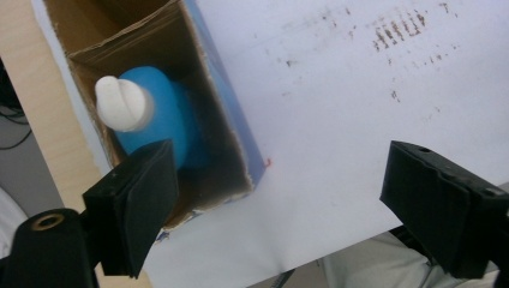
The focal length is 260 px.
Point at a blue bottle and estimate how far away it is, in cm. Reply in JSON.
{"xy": [162, 113], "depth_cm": 18.4}
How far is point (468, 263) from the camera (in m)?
0.067
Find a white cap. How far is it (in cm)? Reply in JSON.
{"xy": [123, 103], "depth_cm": 15.9}
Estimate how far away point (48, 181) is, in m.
1.089
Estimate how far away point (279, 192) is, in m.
0.352
